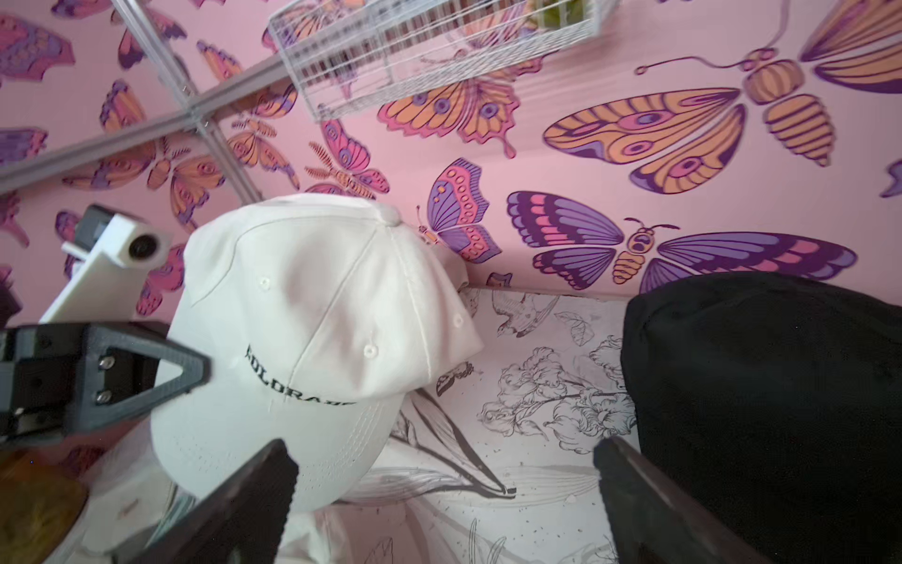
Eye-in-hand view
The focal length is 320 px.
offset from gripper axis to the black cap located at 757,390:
211mm right, then 72mm down.
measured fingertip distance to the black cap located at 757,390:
244mm.
